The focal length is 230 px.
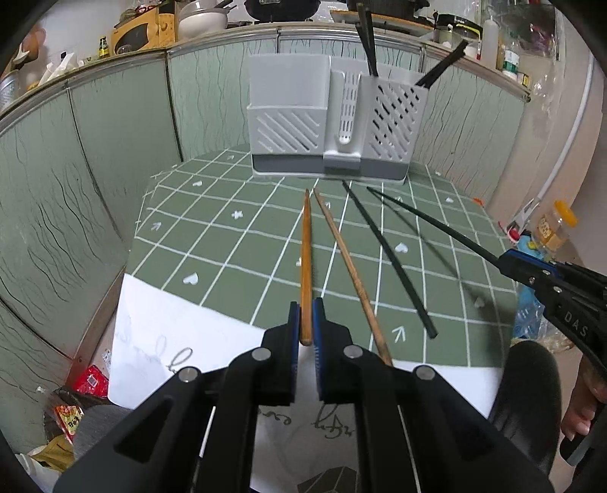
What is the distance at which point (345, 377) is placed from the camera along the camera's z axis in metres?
0.068

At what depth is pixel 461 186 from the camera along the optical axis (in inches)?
28.65

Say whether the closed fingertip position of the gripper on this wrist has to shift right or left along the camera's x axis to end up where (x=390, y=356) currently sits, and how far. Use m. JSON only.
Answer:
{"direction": "right", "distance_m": 0.068}

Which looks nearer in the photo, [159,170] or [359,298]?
[359,298]

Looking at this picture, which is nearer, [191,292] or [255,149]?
[191,292]

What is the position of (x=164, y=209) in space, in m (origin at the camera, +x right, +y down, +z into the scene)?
(-0.191, -0.059, 0.274)

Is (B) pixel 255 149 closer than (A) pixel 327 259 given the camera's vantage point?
No

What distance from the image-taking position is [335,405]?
13.7 cm

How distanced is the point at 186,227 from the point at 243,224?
73 mm

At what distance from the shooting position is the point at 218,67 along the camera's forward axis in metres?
0.579

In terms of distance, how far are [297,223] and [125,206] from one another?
725mm

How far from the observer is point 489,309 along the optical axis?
0.617 ft

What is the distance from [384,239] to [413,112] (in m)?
0.186

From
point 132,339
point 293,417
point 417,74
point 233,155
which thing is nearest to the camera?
point 293,417

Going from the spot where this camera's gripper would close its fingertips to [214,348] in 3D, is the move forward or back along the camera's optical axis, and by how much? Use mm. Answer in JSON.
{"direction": "forward", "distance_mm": 31}

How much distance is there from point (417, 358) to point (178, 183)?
38.5 centimetres

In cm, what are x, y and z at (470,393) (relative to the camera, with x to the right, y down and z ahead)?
(14.1, 11.9, 13.2)

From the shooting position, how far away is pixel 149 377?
0.136 metres

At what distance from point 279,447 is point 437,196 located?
1.285 feet

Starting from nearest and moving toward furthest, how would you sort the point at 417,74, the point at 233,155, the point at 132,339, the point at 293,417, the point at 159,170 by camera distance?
the point at 293,417 < the point at 132,339 < the point at 417,74 < the point at 233,155 < the point at 159,170

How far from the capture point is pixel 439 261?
232 mm

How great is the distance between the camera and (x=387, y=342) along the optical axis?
6.75 inches

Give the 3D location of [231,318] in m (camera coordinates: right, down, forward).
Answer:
(-0.060, 0.054, 0.181)

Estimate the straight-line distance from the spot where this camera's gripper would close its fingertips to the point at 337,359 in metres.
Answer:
0.057

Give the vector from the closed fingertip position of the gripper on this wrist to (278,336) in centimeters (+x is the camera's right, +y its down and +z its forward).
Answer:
(-1.0, -0.1, -4.2)

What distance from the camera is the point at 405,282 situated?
210 millimetres

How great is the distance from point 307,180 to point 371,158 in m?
0.099
